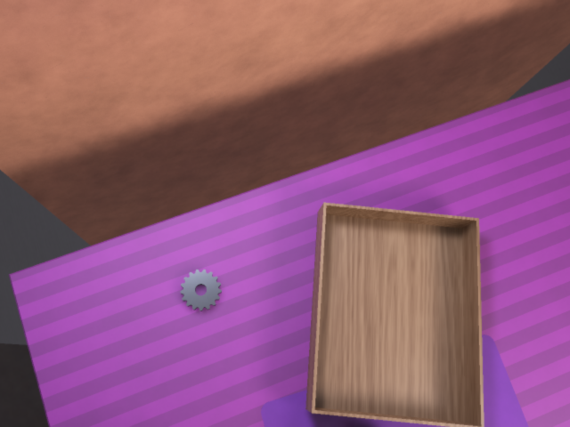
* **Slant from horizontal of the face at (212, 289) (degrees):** 0
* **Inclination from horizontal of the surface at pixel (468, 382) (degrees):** 89
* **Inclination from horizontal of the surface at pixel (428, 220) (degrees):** 89
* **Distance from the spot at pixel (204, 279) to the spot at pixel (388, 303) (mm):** 211
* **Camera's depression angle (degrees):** 73
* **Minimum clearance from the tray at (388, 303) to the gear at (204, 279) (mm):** 104
